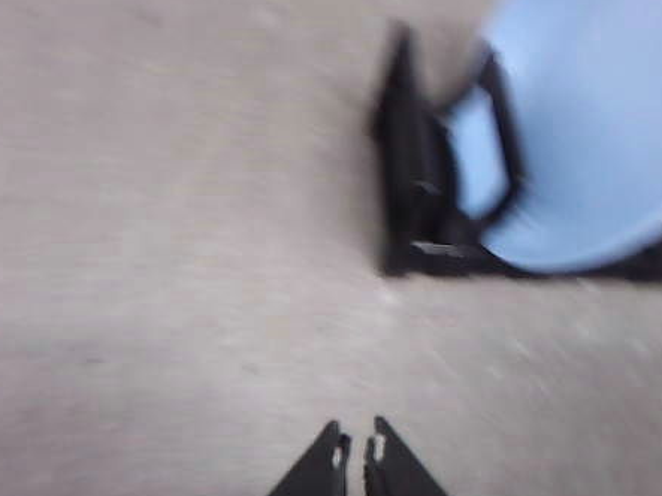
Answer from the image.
Point (x=549, y=199) sits 14.9 inches from the camera.
Point (x=350, y=180) sits 16.5 inches from the camera.
Point (x=456, y=115) sits 16.5 inches from the camera.
Point (x=610, y=79) sits 14.2 inches from the camera.
